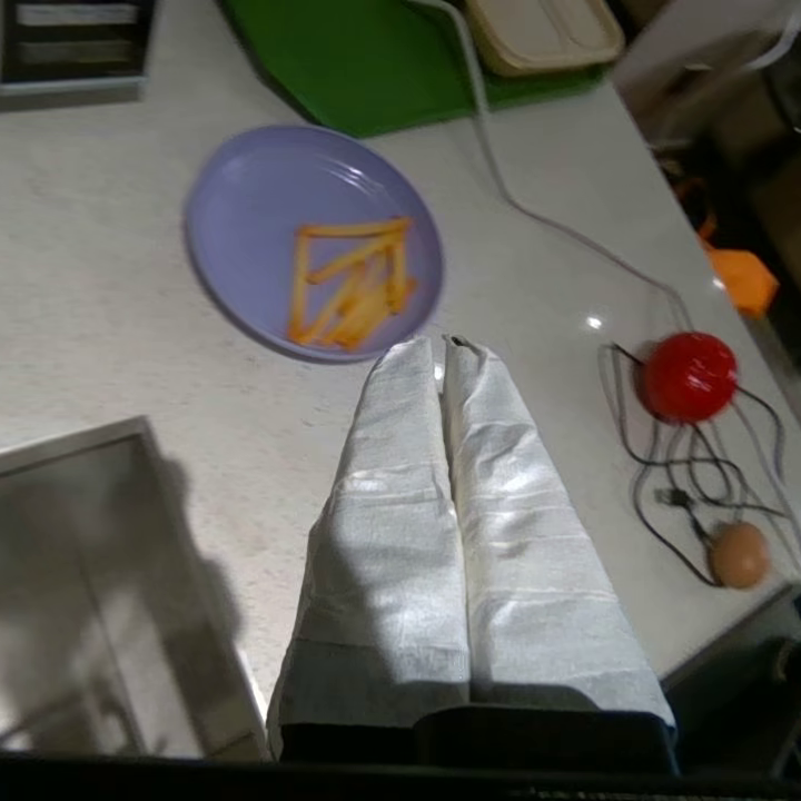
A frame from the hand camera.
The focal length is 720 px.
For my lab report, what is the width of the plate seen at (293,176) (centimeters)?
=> The width across the plate seen at (293,176) works out to 19.5 centimeters.
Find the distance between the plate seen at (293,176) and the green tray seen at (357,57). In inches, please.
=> Taking depth into account, the plate seen at (293,176) and the green tray seen at (357,57) are 6.2 inches apart.
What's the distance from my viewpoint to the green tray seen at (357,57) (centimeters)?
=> The distance between the lens and the green tray seen at (357,57) is 62.6 centimeters.
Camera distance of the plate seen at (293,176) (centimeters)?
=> The estimated depth of the plate seen at (293,176) from the camera is 54.9 centimeters.
